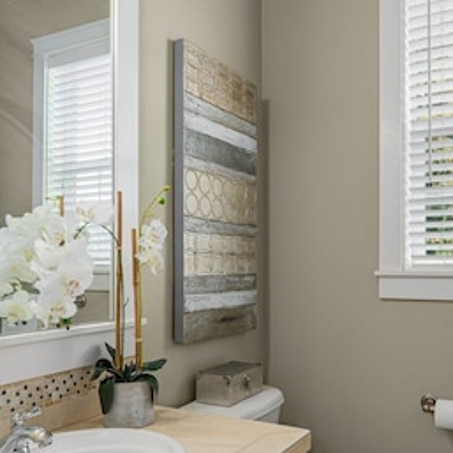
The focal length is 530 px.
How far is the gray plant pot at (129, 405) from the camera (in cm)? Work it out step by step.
Opposite edges: (104, 415), (155, 415)
Actual size ≈ 12.4 cm
Apparent size = 155 − 104 = 51 px
Depth = focal length × actual size ÷ apparent size = 530 × 12.4 ÷ 51 = 128.9 cm
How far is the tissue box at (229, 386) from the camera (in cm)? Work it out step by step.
Opposite edges: (194, 383), (263, 383)
Actual size ≈ 23.1 cm
Apparent size = 263 − 194 = 69 px
Depth = focal length × actual size ÷ apparent size = 530 × 23.1 ÷ 69 = 177.4 cm
